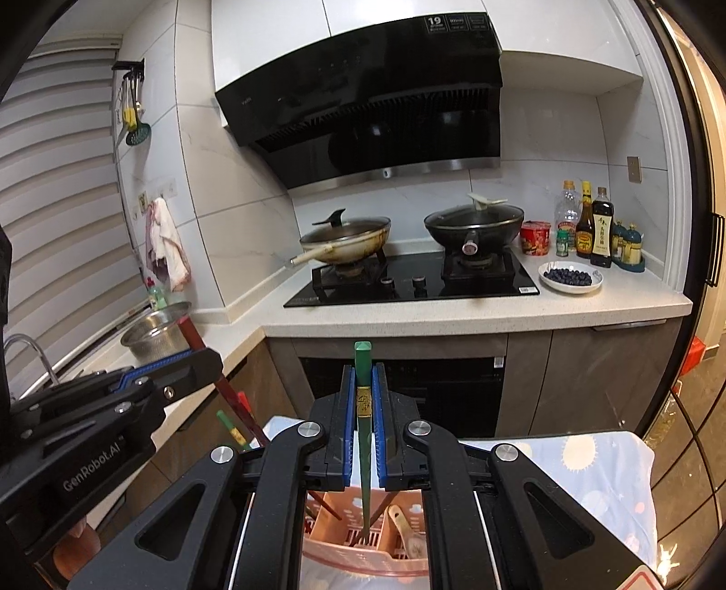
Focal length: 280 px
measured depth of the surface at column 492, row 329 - 60.1 cm.
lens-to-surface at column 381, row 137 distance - 87.8 cm.
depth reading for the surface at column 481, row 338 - 63.3 cm.
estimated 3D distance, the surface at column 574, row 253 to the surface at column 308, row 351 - 100.2 cm.
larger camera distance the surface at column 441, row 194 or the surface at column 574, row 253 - The surface at column 441, row 194.
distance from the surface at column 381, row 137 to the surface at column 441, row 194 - 33.4 cm.
